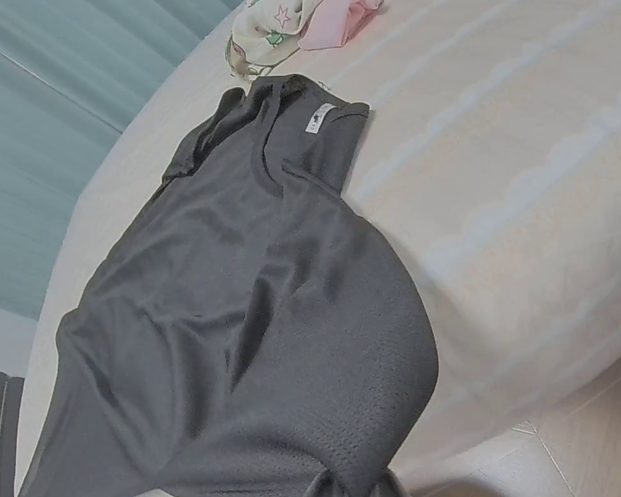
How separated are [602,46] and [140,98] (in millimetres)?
1832

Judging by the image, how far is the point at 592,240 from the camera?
0.12 m

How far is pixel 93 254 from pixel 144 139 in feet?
1.13

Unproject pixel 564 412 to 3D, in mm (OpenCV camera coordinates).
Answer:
(388, 241, 376)

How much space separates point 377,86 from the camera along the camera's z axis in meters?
0.26

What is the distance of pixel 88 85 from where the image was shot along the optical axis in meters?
1.39

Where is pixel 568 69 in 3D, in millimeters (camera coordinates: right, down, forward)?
(149, -114, 152)

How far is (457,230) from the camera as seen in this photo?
15.5cm

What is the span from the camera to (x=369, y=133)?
9.34 inches

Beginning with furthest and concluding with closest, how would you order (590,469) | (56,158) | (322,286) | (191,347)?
(56,158) > (590,469) > (191,347) > (322,286)

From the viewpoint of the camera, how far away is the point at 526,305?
0.442ft

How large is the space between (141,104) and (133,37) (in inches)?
12.85

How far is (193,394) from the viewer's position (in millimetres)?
224

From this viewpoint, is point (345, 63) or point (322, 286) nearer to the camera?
point (322, 286)

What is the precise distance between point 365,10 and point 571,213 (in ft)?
1.09

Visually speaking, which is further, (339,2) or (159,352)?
(339,2)

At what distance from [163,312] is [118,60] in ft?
5.38

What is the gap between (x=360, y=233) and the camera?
17.6 cm

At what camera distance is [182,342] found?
0.833 feet

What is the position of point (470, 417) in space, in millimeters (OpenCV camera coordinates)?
(96, 100, 167)

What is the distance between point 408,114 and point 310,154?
7.9 centimetres

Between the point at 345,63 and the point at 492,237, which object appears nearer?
the point at 492,237

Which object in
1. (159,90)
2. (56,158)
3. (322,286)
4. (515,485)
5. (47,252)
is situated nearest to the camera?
(322,286)
